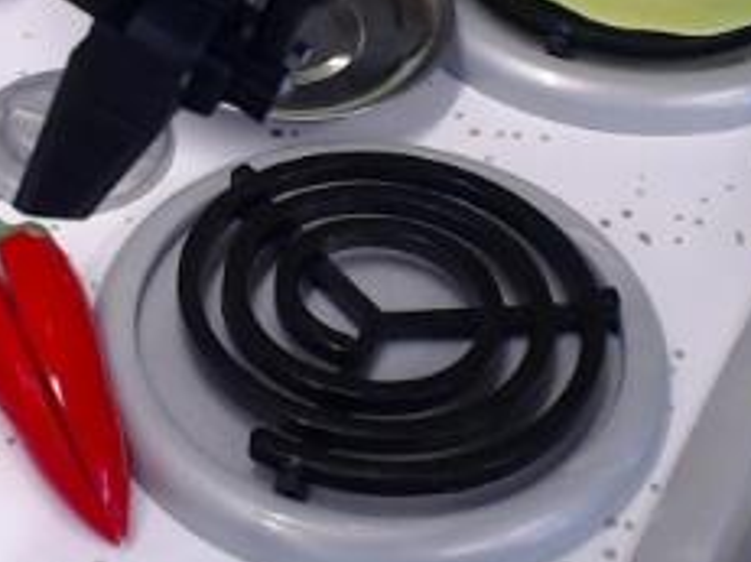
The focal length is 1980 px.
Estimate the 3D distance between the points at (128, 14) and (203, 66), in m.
0.016
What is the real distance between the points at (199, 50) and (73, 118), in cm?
2.3
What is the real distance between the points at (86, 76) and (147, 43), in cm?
1.4
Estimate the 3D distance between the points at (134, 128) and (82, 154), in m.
0.013
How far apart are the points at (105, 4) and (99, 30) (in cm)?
0.4
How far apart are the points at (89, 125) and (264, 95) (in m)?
0.027
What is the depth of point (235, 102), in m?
0.291
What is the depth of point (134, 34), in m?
0.280
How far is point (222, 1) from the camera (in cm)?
28.2
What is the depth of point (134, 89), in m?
0.286
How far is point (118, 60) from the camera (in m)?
0.284
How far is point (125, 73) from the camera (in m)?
0.285
